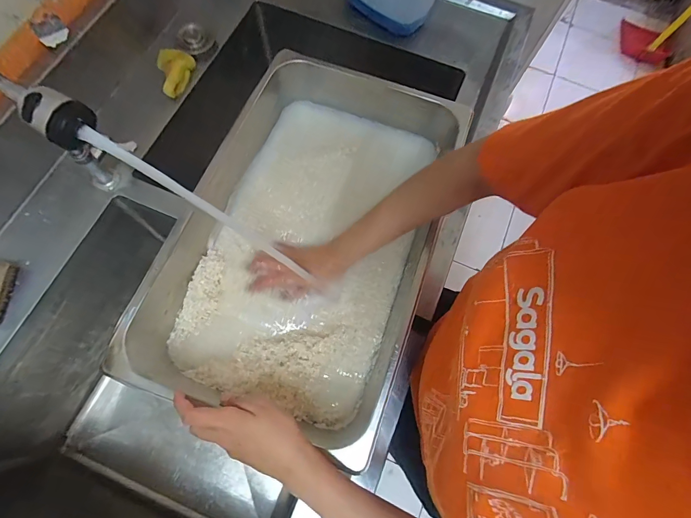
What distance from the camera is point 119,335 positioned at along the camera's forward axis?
420 millimetres

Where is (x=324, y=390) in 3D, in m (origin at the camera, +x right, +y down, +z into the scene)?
(-0.028, 0.179, 0.486)

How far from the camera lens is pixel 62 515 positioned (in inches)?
23.42

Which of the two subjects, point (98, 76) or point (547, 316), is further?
point (98, 76)

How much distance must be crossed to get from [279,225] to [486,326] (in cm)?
38.1

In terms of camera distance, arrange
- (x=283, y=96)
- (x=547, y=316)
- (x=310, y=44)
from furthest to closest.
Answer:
(x=310, y=44)
(x=283, y=96)
(x=547, y=316)

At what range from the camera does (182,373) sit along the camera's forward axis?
0.476 m

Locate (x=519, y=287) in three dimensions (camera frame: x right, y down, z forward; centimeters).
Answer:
(12.5, 2.0, 25.7)

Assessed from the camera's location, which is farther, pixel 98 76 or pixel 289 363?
pixel 98 76

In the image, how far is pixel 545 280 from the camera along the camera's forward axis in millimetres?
245

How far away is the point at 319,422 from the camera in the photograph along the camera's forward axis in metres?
0.472

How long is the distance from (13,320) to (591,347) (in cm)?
76.0

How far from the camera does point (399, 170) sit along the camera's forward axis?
611mm

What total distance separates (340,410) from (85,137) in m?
0.431

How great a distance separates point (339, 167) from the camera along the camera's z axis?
1.995 feet

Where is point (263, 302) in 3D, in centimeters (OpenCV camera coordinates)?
(-11.9, 6.4, 51.8)

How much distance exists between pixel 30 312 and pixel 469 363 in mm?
682

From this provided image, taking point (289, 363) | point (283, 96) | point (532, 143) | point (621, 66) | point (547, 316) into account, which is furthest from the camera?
point (621, 66)

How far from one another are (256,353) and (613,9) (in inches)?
98.63

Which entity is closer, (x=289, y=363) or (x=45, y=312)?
(x=289, y=363)

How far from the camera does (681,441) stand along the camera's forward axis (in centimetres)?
17.2

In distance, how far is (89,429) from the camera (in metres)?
0.771

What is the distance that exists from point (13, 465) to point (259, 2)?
3.339ft
